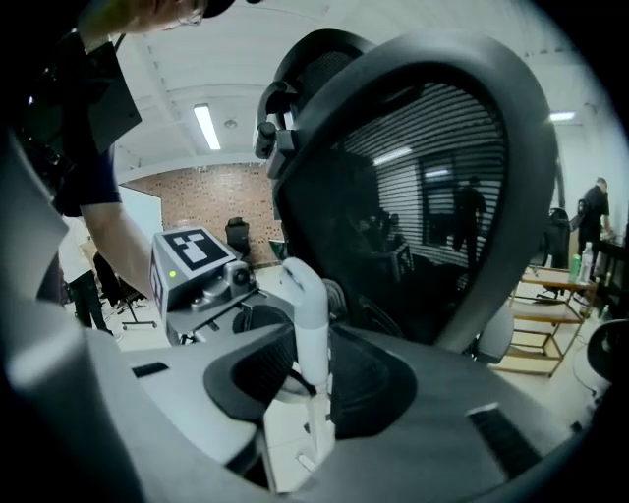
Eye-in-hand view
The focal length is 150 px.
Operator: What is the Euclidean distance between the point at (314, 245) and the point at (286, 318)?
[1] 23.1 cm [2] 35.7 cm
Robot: 1
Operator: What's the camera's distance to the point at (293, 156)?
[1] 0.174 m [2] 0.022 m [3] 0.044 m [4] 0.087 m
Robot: 1
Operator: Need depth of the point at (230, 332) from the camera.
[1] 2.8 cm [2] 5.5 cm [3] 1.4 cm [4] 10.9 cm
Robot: 4
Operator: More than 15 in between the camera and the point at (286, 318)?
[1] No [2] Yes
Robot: 1
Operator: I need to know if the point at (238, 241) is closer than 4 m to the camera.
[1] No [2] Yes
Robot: 2
